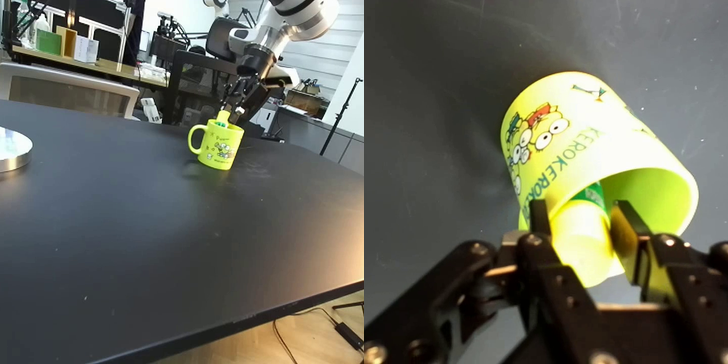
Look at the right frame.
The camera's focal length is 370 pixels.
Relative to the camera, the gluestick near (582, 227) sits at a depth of 0.161 metres.
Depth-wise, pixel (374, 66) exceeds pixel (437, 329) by 0.110 metres.
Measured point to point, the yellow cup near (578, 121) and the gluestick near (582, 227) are 0.055 metres apart.
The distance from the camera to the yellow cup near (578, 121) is 0.185 metres.
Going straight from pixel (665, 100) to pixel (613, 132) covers 0.116 metres.
